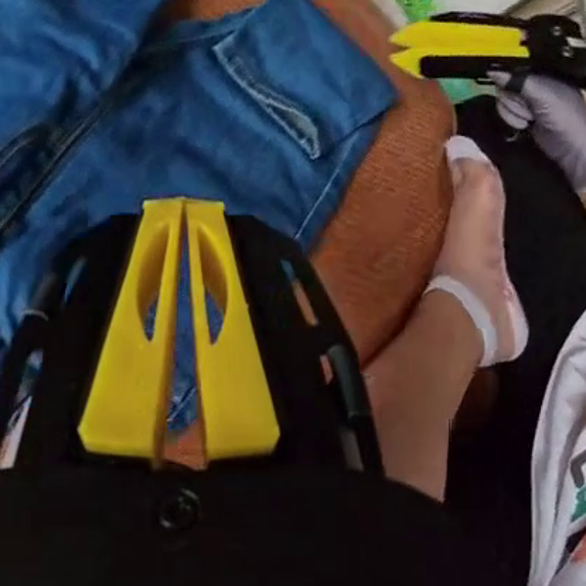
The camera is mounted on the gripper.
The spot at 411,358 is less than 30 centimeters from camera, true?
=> no
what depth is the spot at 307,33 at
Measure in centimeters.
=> around 41.7 centimeters
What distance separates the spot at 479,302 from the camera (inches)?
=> around 17.7 inches
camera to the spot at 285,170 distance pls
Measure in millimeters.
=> around 378 millimeters
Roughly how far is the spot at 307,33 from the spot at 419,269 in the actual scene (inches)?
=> around 12.3 inches
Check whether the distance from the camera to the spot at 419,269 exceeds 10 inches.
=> yes
